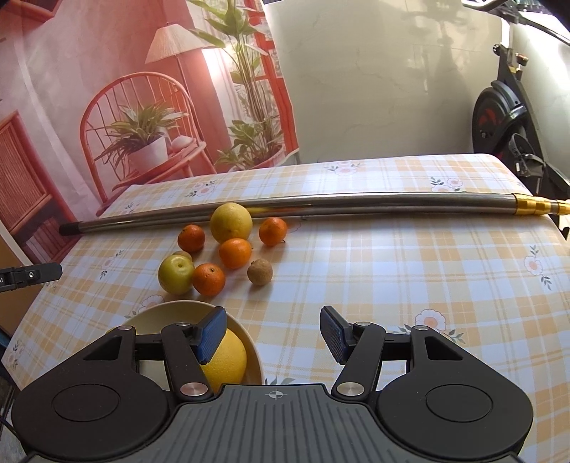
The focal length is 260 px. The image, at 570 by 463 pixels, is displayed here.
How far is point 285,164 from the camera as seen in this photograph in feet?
4.086

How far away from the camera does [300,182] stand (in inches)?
17.30

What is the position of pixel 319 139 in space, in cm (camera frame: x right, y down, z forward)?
(25.1, -58.9, 133.2)

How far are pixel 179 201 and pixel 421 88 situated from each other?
128.2cm

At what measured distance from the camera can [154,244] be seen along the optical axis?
40.9cm

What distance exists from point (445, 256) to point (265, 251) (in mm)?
217

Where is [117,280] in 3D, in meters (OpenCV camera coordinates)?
(-0.243, 0.049, 0.365)

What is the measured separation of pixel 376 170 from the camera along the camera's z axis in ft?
1.364

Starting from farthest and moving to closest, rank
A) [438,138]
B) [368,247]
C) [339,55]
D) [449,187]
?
[438,138] → [339,55] → [449,187] → [368,247]

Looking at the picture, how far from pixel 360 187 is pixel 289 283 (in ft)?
0.662

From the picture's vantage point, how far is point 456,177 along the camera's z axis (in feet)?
1.143

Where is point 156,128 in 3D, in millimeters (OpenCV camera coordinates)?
(-382, -399, 751)

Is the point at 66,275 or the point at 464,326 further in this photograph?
the point at 66,275

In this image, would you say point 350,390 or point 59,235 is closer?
point 350,390

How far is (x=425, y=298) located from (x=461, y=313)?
4.1cm

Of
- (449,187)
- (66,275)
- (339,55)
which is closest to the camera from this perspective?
(449,187)

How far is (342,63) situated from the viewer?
1.035 meters

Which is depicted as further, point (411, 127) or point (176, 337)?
point (411, 127)

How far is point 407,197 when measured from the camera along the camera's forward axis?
30.2 cm

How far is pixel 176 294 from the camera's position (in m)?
0.296

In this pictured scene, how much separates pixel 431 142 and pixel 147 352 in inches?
61.15

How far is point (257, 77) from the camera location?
948 mm

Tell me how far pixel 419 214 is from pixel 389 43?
3.863 feet
